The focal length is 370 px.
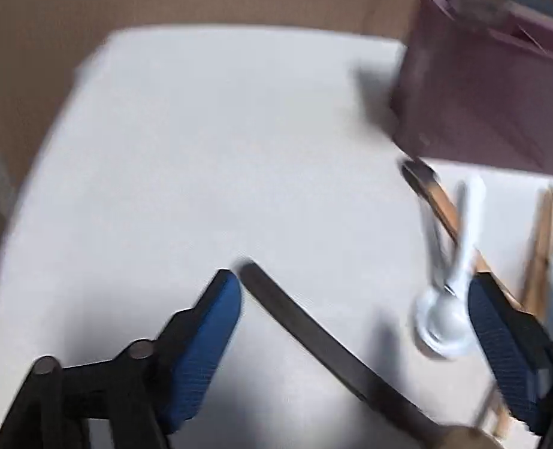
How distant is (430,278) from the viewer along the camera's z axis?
182mm

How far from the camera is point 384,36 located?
1.149 feet

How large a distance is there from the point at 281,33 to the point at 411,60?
16.0cm

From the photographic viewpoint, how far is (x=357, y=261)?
18.6 cm

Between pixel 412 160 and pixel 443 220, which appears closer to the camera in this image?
pixel 443 220

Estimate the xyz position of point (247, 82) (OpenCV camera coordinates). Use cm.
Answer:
(-2.6, -10.9, 27.4)

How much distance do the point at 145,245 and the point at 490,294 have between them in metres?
0.155

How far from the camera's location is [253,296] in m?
0.169

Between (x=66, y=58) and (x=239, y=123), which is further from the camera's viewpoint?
(x=66, y=58)

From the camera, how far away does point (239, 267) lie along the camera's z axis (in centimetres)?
17.7

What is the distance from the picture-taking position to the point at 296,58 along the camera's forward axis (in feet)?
1.004

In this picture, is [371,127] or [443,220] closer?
[443,220]

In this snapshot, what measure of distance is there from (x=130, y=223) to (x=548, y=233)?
26.3cm

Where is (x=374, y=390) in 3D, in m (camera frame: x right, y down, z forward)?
(0.038, 0.072, 0.143)

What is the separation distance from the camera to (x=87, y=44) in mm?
331

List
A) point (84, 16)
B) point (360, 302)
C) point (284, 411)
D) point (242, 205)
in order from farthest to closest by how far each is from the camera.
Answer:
point (84, 16)
point (242, 205)
point (360, 302)
point (284, 411)

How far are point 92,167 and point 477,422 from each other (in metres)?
0.247

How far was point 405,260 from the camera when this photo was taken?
188 millimetres

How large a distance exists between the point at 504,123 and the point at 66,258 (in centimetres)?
27.8

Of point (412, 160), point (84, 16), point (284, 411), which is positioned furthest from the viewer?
point (84, 16)

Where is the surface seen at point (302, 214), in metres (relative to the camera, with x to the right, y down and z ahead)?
(0.014, -0.005, 0.201)

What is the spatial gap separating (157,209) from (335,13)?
274 millimetres

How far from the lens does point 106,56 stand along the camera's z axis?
285 millimetres
